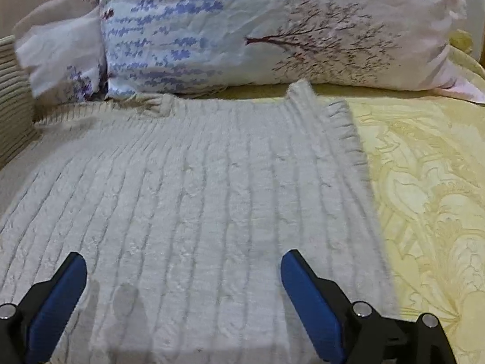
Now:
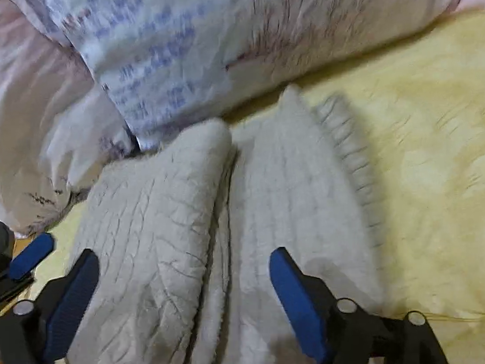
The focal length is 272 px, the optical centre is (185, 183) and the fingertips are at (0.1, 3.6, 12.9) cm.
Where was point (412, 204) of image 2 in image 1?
[396, 214]
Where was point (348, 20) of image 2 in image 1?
[369, 54]
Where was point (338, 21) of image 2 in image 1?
[360, 50]
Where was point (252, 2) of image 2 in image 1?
out of view
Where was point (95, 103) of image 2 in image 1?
[84, 27]
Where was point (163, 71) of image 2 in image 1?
[184, 18]
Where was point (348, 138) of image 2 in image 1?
[351, 139]
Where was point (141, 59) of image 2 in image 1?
out of view
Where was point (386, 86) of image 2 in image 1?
[379, 119]
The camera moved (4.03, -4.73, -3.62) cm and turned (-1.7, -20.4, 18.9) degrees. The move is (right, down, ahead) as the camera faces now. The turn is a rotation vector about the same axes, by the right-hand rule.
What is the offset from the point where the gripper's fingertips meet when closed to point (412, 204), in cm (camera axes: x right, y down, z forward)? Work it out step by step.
Same point in image 1: (396, 214)
Lens distortion: too large to triangulate
Estimated depth ~ 11.5 cm
Right of the camera ~ 13.1 cm
Down from the camera ~ 1.2 cm
From the fingertips = (right, down, depth) - fingertips = (13.1, 1.2, 11.5) - (0.1, 3.6, 12.9) = (13.0, -2.4, -1.4) cm
Would the fingertips close on that exact spot? no
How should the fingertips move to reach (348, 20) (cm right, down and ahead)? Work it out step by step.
Same point in image 1: (369, 54)
Lens distortion: too large to triangulate
Estimated depth ~ 14.7 cm
Right of the camera ~ 12.0 cm
Down from the camera ~ -12.0 cm
From the fingertips = (right, down, depth) - fingertips = (12.0, -12.0, 14.7) - (0.1, 3.6, 12.9) = (11.9, -15.6, 1.8) cm
Would the fingertips close on that exact spot? no
